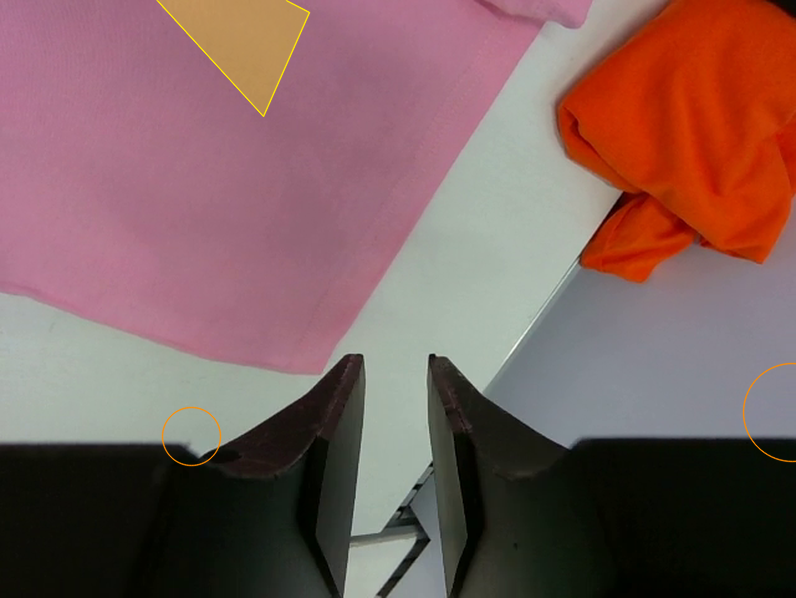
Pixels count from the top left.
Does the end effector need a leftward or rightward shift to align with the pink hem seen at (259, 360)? left
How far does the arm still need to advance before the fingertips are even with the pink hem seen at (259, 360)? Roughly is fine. 5 cm
